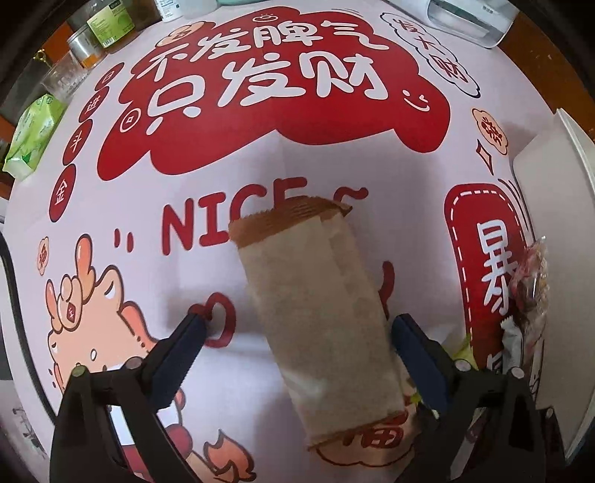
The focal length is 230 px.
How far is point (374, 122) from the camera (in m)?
0.14
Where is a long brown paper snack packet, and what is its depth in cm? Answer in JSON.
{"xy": [316, 308], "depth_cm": 10.1}
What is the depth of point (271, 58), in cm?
15.3
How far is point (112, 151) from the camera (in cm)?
13.9
